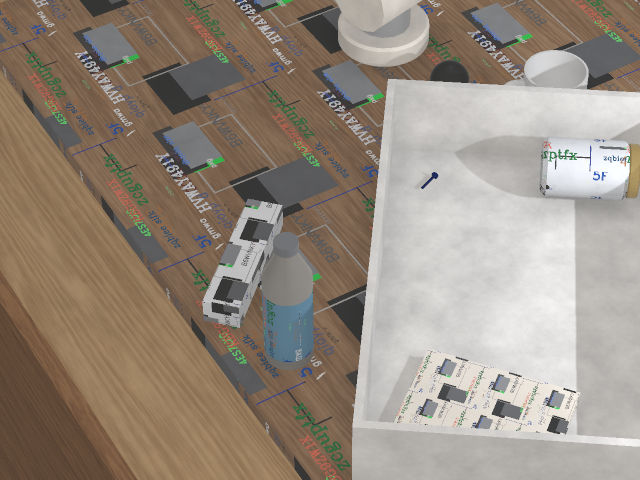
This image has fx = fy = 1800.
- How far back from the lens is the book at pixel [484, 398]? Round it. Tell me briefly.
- In camera coordinates, the book at pixel [484, 398] has a depth of 7 feet.
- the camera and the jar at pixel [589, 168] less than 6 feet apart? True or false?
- False.
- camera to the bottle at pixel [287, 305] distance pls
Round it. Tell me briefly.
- The camera is separated from the bottle at pixel [287, 305] by 7 feet.
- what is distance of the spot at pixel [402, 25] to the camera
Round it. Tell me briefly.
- The spot at pixel [402, 25] has a depth from the camera of 9 feet.
